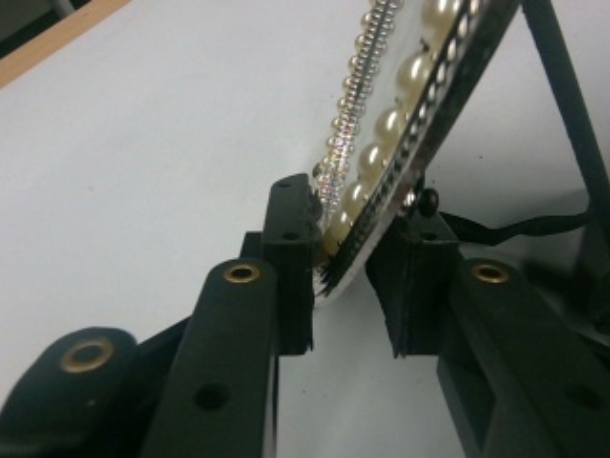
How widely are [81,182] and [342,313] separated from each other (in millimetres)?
159

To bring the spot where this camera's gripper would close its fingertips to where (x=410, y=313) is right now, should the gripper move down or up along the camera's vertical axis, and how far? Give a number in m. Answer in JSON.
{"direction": "down", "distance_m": 0.022}

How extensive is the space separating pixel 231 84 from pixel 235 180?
3.26 inches

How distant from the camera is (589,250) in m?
0.149

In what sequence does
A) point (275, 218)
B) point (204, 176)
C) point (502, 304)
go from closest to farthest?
1. point (502, 304)
2. point (275, 218)
3. point (204, 176)

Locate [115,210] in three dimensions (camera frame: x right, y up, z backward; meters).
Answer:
(-0.092, 0.009, -0.203)

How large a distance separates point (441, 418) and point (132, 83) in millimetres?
265

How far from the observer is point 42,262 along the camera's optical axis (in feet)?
0.624

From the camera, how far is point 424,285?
8.3cm

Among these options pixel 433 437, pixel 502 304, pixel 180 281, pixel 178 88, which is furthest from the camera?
pixel 178 88

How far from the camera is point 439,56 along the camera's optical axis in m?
0.061

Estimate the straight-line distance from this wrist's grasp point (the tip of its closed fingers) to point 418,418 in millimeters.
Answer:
70

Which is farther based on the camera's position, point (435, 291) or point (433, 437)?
point (433, 437)

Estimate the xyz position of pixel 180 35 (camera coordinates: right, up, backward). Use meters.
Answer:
(-0.092, 0.142, -0.305)

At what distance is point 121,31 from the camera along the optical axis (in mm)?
325

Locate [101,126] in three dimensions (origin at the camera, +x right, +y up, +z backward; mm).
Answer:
(-121, 61, -248)

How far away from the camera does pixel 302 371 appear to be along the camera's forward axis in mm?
140

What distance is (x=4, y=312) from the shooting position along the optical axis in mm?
176

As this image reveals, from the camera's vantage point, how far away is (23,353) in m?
0.163

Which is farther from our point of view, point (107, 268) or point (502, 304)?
point (107, 268)

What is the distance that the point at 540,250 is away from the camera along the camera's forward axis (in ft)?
0.499

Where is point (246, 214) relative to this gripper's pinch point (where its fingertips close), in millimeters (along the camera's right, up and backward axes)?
(-33, 2, -80)

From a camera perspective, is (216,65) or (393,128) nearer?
(393,128)

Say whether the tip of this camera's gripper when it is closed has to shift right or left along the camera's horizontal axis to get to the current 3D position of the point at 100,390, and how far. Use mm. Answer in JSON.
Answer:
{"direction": "left", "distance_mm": 35}

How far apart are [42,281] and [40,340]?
30 mm

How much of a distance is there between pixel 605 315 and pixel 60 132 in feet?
0.922

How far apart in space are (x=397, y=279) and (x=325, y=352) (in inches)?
2.53
